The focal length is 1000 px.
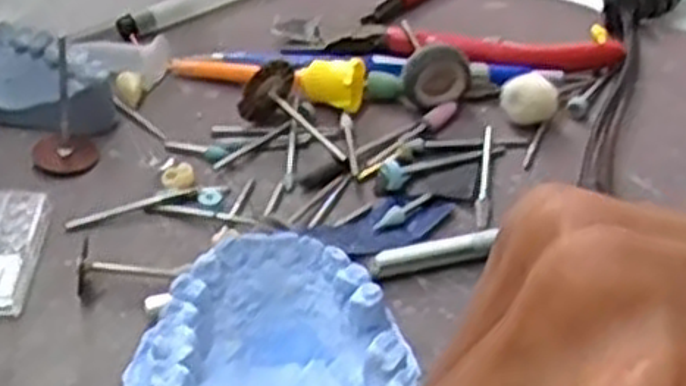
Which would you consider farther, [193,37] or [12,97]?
[193,37]

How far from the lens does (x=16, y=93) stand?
13.37 inches

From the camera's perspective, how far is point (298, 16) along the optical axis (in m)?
0.39

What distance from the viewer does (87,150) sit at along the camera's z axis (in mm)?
332

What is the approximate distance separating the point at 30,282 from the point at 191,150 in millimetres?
72

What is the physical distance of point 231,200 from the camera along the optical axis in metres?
0.32

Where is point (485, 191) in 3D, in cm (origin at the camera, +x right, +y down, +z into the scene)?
(4.5, 0.0, 31.8)

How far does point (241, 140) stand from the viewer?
1.109 feet

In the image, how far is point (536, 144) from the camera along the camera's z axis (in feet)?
1.12

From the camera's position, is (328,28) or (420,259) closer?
(420,259)

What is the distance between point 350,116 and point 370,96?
0.62 inches

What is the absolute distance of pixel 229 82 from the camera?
0.36 m

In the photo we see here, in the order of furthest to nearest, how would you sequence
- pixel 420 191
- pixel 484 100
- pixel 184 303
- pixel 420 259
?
pixel 484 100, pixel 420 191, pixel 420 259, pixel 184 303

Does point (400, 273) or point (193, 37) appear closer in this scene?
point (400, 273)

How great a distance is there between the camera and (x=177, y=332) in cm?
24.4

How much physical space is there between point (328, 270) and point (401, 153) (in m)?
0.08

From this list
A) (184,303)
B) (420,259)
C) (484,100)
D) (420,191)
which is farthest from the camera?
(484,100)

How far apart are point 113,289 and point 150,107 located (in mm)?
87

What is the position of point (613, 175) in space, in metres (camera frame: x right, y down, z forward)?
(0.090, -0.006, 0.332)

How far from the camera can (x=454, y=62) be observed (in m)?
0.34

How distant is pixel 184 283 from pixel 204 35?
0.16 m

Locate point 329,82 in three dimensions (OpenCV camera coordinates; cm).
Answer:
(-0.5, -3.8, 34.7)

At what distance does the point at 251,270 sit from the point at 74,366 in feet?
0.18
